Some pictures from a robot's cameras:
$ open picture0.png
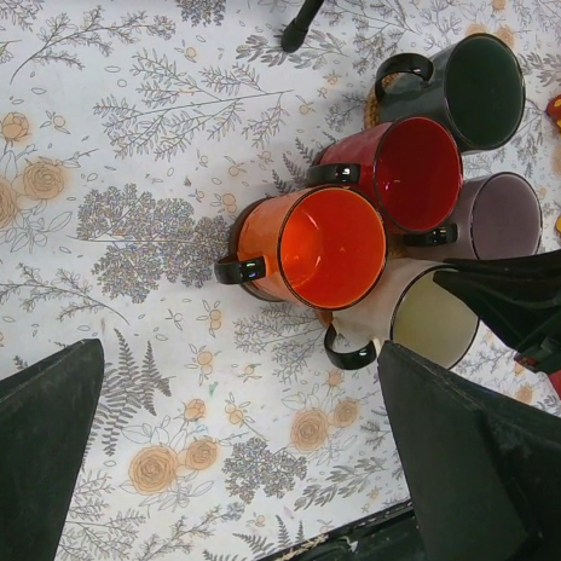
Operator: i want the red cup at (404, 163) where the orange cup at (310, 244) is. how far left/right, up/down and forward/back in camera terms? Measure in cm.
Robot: Left by 8.2 centimetres / down by 7.0 centimetres / back by 0.0 centimetres.
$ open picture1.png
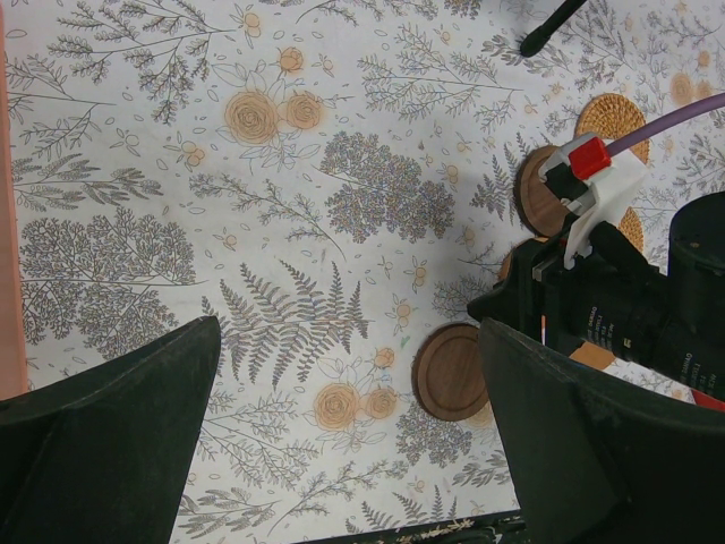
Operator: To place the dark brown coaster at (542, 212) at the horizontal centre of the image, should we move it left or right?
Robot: Left.
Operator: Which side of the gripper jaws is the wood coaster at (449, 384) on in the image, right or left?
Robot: Right.
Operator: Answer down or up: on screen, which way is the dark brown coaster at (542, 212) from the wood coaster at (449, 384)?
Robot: Up.
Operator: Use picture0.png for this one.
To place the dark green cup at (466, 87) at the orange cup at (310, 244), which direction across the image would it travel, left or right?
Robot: Left.
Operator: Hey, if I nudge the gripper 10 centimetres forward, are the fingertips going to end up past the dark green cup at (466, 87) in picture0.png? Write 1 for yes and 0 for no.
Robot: 0
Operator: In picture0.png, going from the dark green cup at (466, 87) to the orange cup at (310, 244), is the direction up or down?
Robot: Down.
